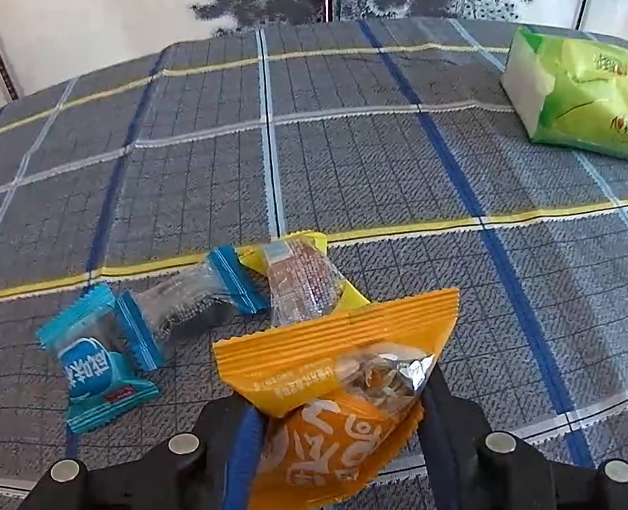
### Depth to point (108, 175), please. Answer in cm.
24.9 cm.

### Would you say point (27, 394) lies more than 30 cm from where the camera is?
No.

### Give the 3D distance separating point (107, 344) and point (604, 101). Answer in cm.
31.2 cm.

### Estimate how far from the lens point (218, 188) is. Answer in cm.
23.2 cm.

